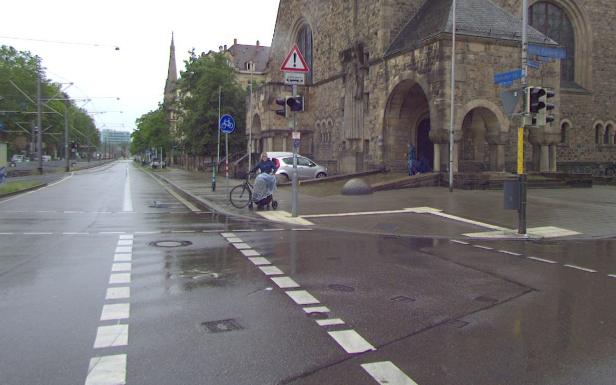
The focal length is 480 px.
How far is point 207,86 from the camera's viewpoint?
157ft

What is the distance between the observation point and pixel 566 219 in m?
12.7

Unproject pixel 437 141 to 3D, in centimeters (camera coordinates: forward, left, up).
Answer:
(2228, -598, 228)

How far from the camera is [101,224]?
10.9 metres

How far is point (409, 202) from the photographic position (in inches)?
632

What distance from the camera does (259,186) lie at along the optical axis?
1460 cm

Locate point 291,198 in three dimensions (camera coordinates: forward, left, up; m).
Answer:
(18.34, 0.66, -0.20)

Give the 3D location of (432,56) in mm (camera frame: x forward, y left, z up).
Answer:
(22244, -5788, 6091)

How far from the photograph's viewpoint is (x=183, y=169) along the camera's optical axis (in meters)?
57.7

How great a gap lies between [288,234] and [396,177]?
14.6 m

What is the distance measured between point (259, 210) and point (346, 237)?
512cm

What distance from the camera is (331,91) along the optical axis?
3313cm

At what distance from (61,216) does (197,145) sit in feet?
120

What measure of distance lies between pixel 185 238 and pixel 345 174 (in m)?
17.5

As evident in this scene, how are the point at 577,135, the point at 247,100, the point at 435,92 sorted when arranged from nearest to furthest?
the point at 435,92, the point at 577,135, the point at 247,100

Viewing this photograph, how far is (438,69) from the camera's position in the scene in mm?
21821

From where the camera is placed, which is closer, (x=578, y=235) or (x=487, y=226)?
(x=578, y=235)

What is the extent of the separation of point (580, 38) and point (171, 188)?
1187 inches

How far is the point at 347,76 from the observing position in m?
30.6

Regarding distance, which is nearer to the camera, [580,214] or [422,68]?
[580,214]

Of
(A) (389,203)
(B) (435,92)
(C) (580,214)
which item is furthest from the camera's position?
(B) (435,92)

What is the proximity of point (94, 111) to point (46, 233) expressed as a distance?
42985 millimetres
